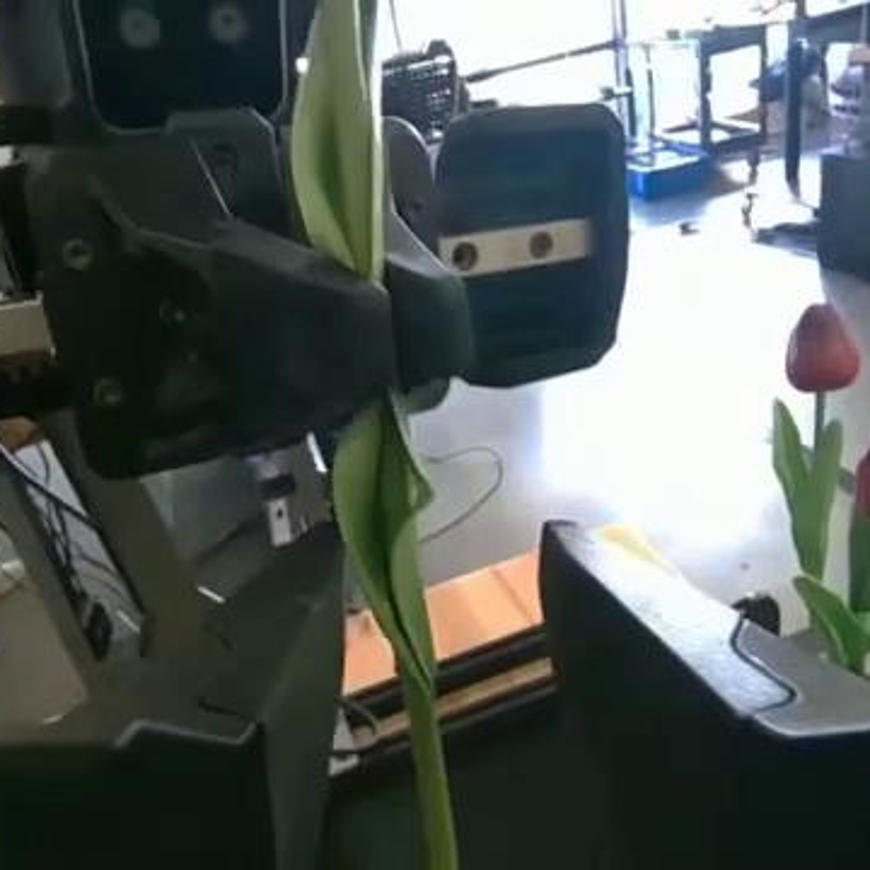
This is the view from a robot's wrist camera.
Q: Turned upside down, would this picture show the leaf at pixel (x=839, y=629) on the gripper's left?
a. yes b. no
A: a
Q: Scanning the gripper right-to-left across the camera view, does it line up with the leaf at pixel (x=839, y=629) after or before crossing where it is now?
a. after b. before
A: b
